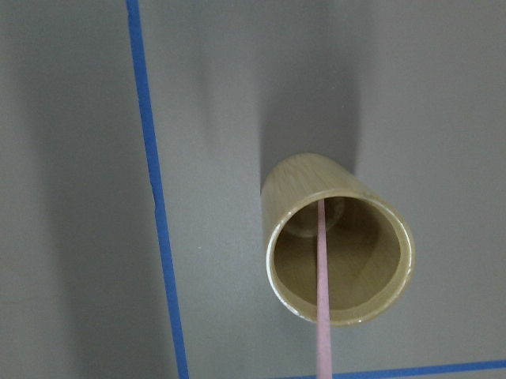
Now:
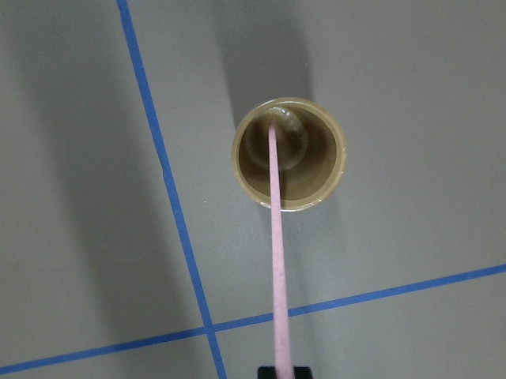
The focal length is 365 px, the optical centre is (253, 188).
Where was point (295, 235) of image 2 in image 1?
hidden
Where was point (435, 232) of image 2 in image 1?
[460, 315]
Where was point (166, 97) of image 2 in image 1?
[170, 121]
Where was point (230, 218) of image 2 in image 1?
[227, 269]
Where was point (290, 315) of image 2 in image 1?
out of view
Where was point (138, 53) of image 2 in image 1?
[144, 65]
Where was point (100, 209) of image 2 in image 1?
[75, 240]
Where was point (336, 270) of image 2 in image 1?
[341, 342]
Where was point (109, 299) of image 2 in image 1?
[74, 342]
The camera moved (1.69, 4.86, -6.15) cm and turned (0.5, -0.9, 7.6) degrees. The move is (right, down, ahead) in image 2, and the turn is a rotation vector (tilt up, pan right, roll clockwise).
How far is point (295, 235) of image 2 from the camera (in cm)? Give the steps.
Same point in image 1: hidden, so can't triangulate
Depth by eye ≈ 40.9 cm
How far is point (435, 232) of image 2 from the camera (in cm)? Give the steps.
Same point in image 1: (460, 315)
Lens distortion: small
With the camera's turn undone = (460, 315) rotated by (-0.5, 0.9, -7.6) degrees = (484, 291)
Disparity in y = 291 - 232 = 59 px
Pixels from centre = 291 - 188 = 103 px
Depth = (focal length · move down - pixels from centre · move ahead) / disparity = (365 · 4.86 - 103 · (-6.15)) / 59 = (1773.9 - (-633.45)) / 59 = 2407.35 / 59 = 40.8 cm
